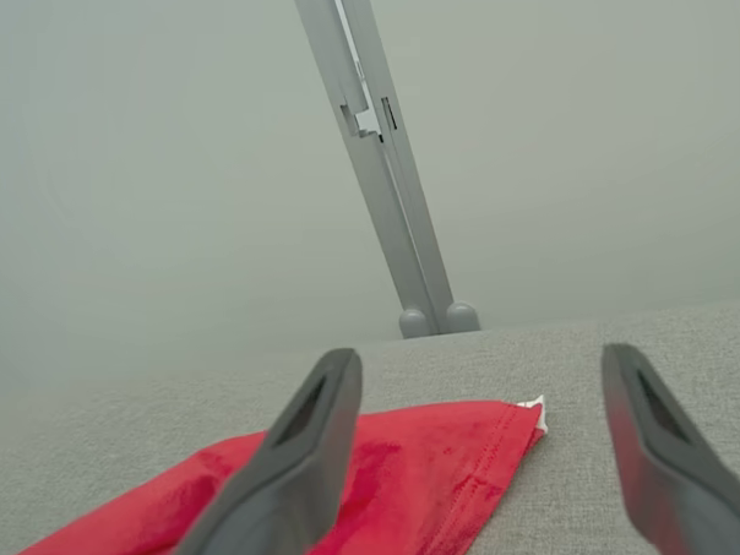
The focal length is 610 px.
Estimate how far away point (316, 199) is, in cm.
74.0
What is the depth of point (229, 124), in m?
0.713
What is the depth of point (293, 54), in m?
0.656
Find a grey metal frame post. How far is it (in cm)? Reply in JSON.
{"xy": [435, 314], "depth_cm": 79.4}
